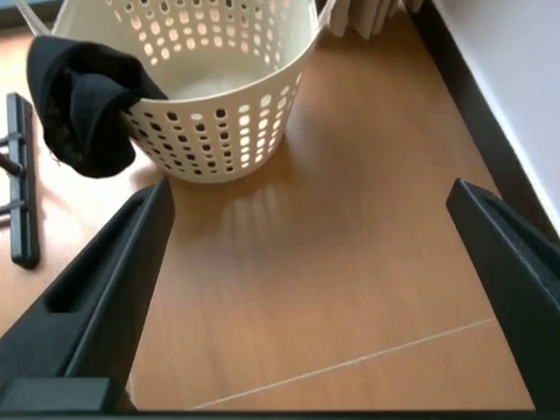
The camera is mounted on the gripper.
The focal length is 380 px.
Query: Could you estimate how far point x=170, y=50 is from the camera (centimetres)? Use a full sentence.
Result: Measured from the camera, point x=170, y=50 is 78.4 cm away.
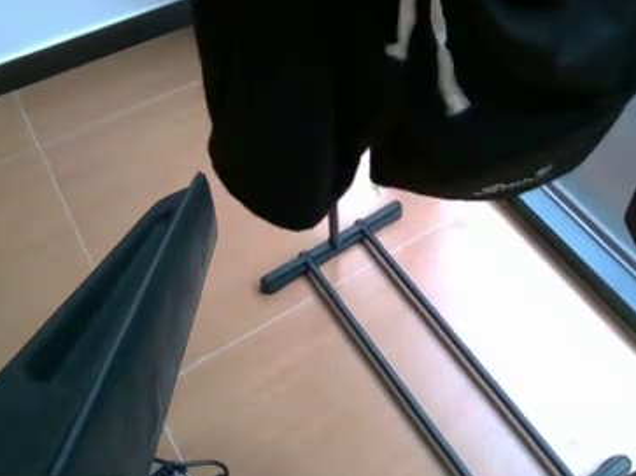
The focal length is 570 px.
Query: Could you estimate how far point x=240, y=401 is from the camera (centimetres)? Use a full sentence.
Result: Measured from the camera, point x=240, y=401 is 118.3 cm away.
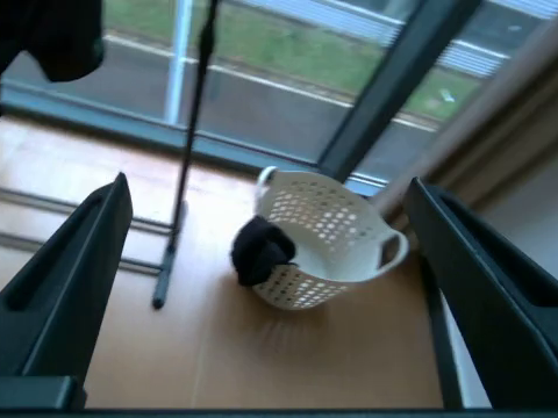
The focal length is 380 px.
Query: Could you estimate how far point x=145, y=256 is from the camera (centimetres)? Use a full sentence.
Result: Measured from the camera, point x=145, y=256 is 115.7 cm away.
